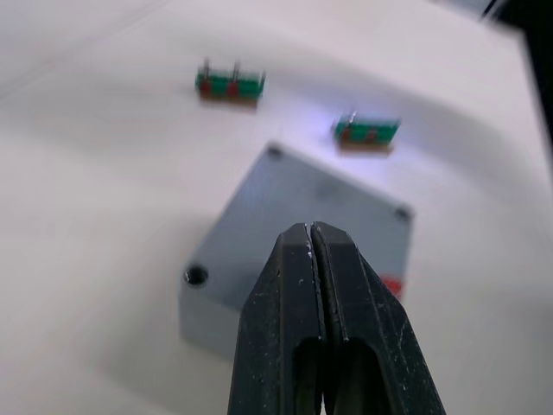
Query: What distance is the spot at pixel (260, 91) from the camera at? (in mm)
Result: Approximately 267 mm.
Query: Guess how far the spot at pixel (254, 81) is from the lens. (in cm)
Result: Maybe 25.1 cm.
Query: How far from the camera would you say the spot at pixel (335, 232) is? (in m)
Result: I'd say 0.082 m.
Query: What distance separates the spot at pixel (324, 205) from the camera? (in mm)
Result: The spot at pixel (324, 205) sits about 147 mm away.
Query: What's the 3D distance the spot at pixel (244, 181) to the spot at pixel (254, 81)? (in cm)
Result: My estimate is 13.4 cm.
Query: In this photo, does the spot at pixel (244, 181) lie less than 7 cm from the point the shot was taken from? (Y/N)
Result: N
